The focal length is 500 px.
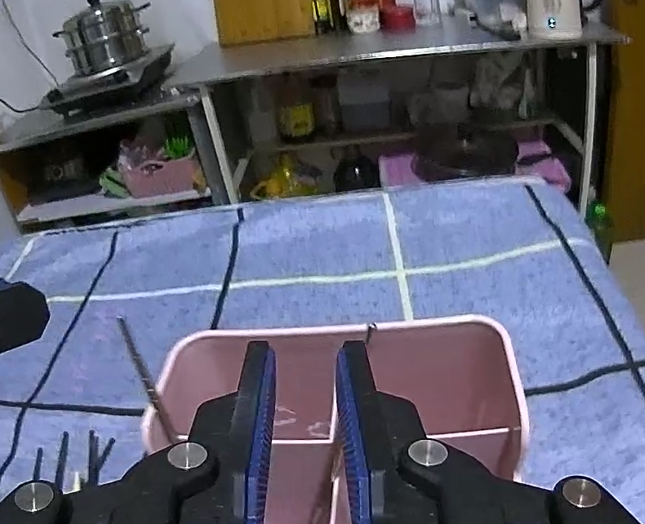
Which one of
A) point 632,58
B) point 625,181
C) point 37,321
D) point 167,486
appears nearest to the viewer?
point 167,486

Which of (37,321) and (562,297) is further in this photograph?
(562,297)

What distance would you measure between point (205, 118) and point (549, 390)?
110.1 cm

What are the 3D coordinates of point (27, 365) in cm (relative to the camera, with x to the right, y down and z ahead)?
(-28.7, 10.5, 42.6)

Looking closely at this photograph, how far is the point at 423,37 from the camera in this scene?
3.952ft

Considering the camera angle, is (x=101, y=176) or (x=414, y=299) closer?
(x=414, y=299)

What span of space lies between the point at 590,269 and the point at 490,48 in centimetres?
84.8

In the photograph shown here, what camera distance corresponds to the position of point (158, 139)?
50.99 inches

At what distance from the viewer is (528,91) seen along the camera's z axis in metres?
1.430

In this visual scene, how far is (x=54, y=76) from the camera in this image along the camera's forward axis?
5.076 feet

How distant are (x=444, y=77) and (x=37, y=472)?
4.966 feet

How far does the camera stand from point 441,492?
7.3cm

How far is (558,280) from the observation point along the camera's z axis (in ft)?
1.331

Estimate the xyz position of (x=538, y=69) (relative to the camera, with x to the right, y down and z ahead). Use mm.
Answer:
(700, -605, 1425)

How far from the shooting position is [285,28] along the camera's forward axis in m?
1.409

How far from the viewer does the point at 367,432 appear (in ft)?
0.291

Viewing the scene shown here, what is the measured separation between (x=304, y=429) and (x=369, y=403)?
0.557ft

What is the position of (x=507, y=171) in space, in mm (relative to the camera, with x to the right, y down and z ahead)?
(500, -238, 1279)

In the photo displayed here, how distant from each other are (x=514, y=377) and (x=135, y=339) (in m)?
0.360

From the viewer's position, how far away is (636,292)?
1.288 meters

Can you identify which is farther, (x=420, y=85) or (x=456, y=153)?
(x=420, y=85)

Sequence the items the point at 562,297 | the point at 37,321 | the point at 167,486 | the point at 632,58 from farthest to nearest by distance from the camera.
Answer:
the point at 632,58 > the point at 562,297 > the point at 37,321 > the point at 167,486

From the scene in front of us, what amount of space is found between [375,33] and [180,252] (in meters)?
1.031
